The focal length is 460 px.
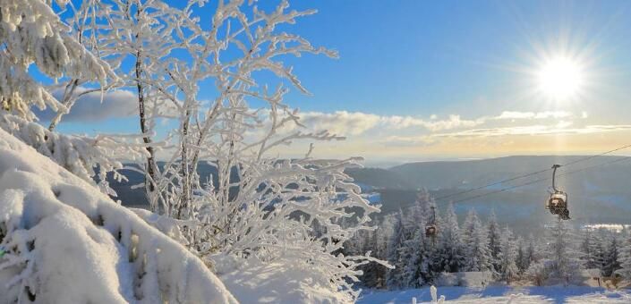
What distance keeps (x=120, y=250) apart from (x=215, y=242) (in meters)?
3.07

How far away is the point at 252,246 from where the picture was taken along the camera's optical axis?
456 cm

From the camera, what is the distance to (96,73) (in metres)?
2.60

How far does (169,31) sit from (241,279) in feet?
8.84

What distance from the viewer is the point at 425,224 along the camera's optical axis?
40.6m

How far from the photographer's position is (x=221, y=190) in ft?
17.0

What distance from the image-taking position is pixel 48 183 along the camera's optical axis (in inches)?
66.7

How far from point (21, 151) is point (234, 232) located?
296 centimetres

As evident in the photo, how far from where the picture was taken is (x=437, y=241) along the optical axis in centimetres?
4153

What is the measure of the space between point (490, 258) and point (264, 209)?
145 ft

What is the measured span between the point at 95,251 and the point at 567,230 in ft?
151

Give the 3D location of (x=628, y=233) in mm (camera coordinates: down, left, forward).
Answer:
(8206, -31389, 46562)

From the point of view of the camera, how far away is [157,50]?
469 centimetres

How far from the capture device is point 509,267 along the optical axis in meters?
47.6

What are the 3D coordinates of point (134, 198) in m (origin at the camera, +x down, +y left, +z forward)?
(0.77, 2.97, 7.64)

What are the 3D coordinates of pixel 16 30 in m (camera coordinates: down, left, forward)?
(-0.62, 1.54, 2.39)

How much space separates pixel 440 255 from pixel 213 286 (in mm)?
42566

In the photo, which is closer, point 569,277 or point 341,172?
point 341,172

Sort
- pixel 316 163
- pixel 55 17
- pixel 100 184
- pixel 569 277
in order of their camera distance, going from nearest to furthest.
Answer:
pixel 55 17, pixel 100 184, pixel 316 163, pixel 569 277

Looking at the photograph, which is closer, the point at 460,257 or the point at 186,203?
the point at 186,203

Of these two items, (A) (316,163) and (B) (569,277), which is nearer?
(A) (316,163)

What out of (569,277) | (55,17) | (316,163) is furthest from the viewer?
(569,277)

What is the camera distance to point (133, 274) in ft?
5.30
